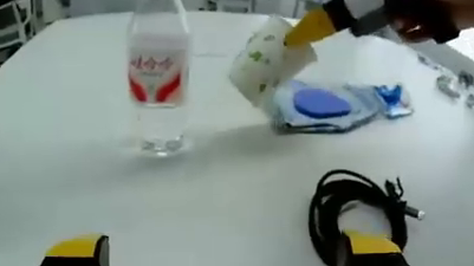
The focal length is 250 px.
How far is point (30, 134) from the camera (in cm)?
25.2
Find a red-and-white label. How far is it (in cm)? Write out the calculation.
Location: (157, 72)
Endpoints: (128, 74), (186, 77)
Size in the image = √((186 − 128)² + (77 − 74)²) = 58 px
Actual size ≈ 4.8 cm
Depth = focal length × actual size ÷ size in the image = 250 × 4.8 ÷ 58 = 20.7 cm
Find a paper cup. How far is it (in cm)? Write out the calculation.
Location: (265, 64)
Endpoints: (248, 40), (286, 81)
Size in the image = √((286 − 248)² + (81 − 40)²) = 56 px
Actual size ≈ 5.5 cm
Depth = focal length × actual size ÷ size in the image = 250 × 5.5 ÷ 56 = 24.6 cm
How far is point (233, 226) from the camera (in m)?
0.191
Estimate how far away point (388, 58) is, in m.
0.835
